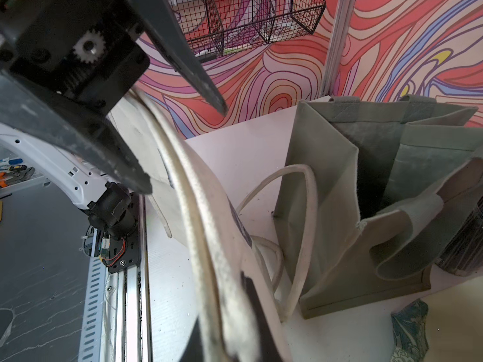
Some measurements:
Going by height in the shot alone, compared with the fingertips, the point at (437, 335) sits lower.
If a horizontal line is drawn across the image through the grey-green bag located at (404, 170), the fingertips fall below it.
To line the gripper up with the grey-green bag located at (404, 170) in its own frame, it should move 10.1 inches to the right and 2.5 inches down.
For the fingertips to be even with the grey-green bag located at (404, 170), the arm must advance 9.1 inches.
